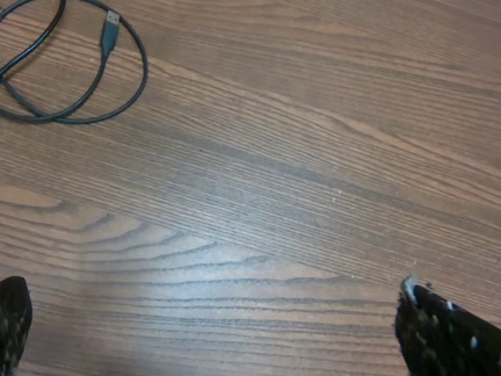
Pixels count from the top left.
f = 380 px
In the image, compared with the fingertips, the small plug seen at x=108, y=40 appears higher.
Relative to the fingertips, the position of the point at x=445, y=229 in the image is higher.
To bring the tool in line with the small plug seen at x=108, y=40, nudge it left.
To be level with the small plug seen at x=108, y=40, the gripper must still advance 31.6 centimetres.
